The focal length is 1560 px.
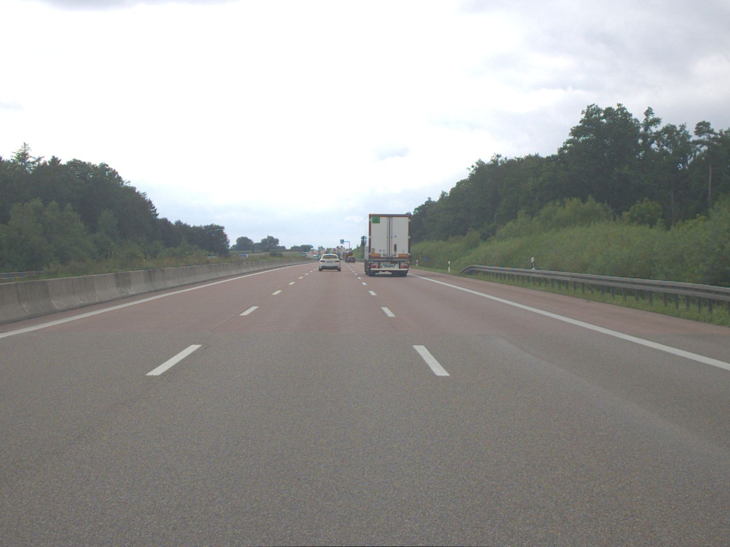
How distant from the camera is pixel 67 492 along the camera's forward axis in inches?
386

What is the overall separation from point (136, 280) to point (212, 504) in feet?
137

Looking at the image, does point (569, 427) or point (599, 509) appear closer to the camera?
point (599, 509)

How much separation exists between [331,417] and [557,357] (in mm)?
8905

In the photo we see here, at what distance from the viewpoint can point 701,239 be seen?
52.8m

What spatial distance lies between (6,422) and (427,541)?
6.57m

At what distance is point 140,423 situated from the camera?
1382 cm

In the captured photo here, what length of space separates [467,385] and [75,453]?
6804mm

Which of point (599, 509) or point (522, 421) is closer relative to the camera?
point (599, 509)

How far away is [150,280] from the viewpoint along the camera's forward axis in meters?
54.2

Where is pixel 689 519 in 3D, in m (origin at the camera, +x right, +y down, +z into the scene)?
(1.88, 1.42, 9.07)

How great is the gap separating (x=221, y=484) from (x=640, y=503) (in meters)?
2.71

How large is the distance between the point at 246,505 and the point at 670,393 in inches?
340

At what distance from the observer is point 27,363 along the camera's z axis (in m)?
20.6

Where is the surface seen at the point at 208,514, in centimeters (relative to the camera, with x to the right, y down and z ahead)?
(-92, 140, 913)

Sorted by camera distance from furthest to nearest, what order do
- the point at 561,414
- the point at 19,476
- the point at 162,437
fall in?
the point at 561,414 → the point at 162,437 → the point at 19,476

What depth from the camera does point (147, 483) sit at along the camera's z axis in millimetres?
10260

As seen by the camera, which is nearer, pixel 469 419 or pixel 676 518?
pixel 676 518

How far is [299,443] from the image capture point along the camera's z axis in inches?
490

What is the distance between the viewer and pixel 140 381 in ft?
59.4

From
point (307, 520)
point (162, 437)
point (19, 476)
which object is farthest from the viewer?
point (162, 437)

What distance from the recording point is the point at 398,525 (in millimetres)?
8813

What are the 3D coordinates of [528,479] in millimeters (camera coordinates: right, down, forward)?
(1089, 1369, 10459)
